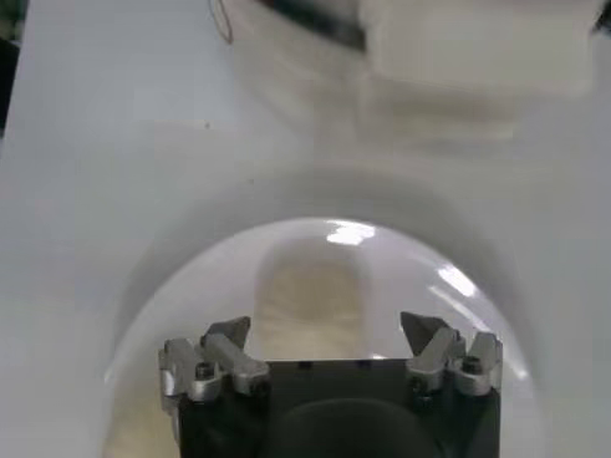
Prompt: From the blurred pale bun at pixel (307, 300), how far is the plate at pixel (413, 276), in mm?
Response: 82 millimeters

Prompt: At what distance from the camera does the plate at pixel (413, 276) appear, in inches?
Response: 12.2 inches

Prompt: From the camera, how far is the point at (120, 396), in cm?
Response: 28.5 centimeters

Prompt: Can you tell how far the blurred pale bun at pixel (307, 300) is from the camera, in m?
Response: 0.305 meters

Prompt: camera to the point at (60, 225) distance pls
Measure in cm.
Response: 32.6 centimeters

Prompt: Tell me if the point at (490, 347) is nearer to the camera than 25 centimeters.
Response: Yes

